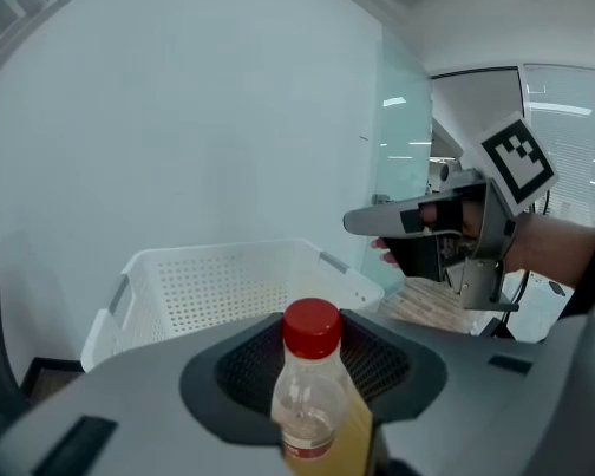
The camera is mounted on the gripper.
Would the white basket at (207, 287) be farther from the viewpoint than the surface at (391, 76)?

Nope

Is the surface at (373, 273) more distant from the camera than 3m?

Nope

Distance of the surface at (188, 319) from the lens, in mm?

356mm

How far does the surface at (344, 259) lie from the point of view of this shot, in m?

1.295m

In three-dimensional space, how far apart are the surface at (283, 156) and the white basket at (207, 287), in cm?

71.5cm

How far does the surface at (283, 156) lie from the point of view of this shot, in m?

0.842m

